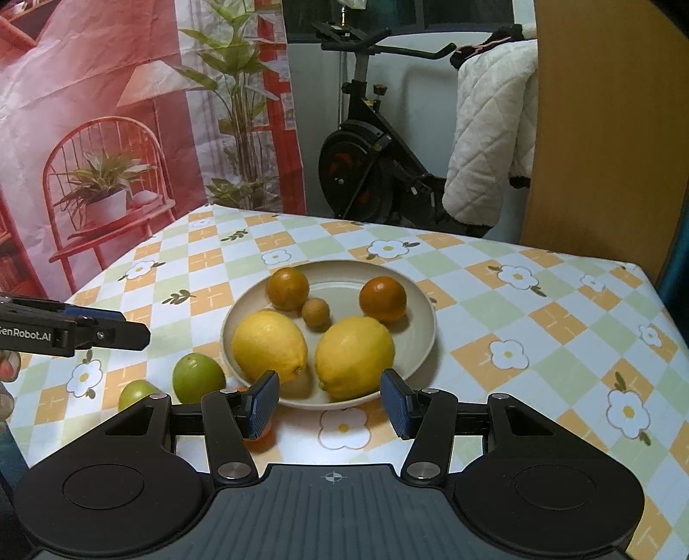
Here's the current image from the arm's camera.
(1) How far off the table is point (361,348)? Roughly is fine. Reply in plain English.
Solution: Relative to the table, the height of point (361,348) is 2 inches.
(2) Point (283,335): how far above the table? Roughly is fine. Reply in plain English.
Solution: Relative to the table, the height of point (283,335) is 2 inches.
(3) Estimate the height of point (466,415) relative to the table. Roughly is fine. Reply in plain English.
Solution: Point (466,415) is 5 inches above the table.
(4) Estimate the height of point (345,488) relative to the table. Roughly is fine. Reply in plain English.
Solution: Point (345,488) is 6 inches above the table.
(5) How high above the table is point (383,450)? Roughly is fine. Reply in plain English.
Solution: Measured up from the table, point (383,450) is at 0 inches.
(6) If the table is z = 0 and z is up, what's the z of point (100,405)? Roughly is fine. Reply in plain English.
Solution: Relative to the table, the height of point (100,405) is 0 inches.
